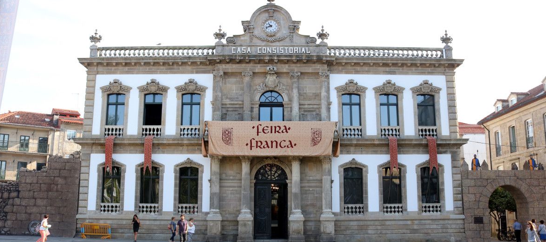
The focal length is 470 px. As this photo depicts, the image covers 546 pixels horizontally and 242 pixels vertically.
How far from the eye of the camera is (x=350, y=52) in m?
25.6

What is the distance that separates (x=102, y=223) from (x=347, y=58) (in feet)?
50.0

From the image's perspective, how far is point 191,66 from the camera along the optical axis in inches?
1000

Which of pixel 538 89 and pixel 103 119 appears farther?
pixel 538 89

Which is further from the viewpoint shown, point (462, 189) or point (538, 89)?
point (538, 89)

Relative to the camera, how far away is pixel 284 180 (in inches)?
966

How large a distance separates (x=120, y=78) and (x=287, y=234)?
477 inches

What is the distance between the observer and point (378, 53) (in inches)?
1016

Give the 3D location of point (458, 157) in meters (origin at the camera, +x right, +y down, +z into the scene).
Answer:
(9.80, 1.93, 25.02)

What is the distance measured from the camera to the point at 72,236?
79.1 feet

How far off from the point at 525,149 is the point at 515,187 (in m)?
9.51

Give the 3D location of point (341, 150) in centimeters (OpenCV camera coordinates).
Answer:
(354, 154, 2463)

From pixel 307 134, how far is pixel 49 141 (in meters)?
32.8

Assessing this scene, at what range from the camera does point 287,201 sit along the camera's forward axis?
24318 mm

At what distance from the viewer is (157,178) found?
81.1 feet

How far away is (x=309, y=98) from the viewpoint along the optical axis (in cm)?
2499

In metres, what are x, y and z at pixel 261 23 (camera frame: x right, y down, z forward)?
(-0.60, -5.28, 25.57)

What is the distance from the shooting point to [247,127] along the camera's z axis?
23.7 metres

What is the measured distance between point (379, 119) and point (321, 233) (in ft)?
22.2

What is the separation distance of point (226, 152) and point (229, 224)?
3641mm

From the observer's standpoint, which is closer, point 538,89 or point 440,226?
point 440,226
